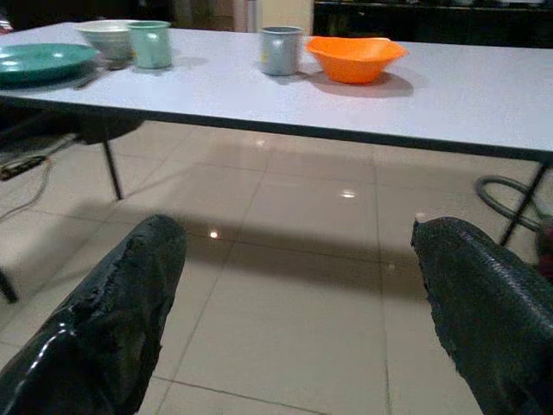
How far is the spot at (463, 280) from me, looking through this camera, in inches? 3.0
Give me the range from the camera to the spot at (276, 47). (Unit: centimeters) 63.7
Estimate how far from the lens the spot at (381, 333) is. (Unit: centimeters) 95.0
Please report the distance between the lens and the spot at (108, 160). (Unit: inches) 52.8
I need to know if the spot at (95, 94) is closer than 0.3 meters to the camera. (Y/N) N
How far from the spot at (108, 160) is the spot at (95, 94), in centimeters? 85.7
